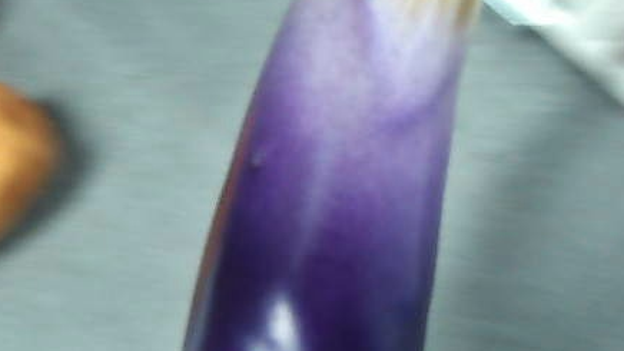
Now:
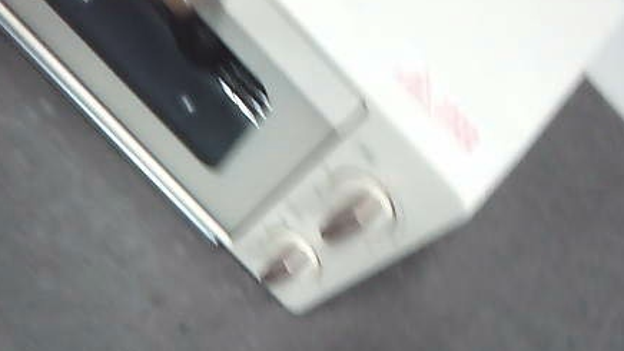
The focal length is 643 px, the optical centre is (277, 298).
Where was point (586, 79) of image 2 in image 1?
out of view
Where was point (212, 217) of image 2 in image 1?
out of view
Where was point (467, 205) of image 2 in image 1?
out of view
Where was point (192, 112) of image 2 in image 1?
out of view
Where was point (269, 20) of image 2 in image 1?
out of view
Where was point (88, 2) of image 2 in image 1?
out of view
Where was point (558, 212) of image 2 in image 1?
out of view
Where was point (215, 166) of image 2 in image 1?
out of view
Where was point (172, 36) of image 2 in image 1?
out of view
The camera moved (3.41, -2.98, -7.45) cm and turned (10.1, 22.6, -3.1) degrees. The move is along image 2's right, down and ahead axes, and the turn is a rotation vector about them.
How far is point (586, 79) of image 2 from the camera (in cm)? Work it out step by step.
Same point in image 1: out of view, so can't triangulate
Depth by eye ≈ 66.8 cm
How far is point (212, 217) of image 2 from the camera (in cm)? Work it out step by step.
Same point in image 1: out of view, so can't triangulate
Depth by eye ≈ 41.0 cm
